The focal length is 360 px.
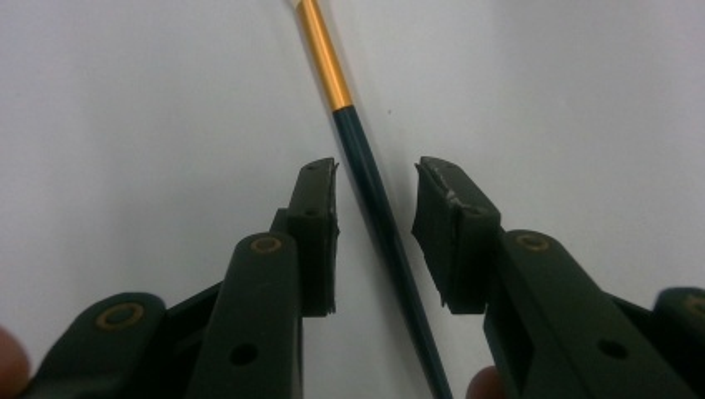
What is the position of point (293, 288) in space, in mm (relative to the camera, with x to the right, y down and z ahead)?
(-10, 15, 61)

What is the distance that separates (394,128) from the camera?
12.1 cm

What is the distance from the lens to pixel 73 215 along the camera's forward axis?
0.116 m

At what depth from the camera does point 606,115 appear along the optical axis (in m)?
0.125

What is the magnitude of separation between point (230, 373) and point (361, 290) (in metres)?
0.079

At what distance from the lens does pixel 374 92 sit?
120 millimetres

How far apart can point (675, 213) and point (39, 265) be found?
217 mm

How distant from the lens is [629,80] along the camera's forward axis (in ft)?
0.408

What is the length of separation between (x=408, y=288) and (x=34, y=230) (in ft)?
0.404

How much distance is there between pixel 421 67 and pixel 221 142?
2.78 inches

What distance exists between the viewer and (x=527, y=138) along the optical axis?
4.85 inches

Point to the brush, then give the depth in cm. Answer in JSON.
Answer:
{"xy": [366, 178], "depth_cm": 11.7}

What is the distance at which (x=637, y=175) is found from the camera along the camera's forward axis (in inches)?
4.96

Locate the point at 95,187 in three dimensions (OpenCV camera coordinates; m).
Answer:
(-0.083, -0.004, 0.116)

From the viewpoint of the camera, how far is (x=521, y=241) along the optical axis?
7.2 centimetres

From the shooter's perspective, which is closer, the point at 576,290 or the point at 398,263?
the point at 576,290

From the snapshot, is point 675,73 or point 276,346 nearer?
point 276,346

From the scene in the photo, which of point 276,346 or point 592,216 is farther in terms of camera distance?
point 592,216
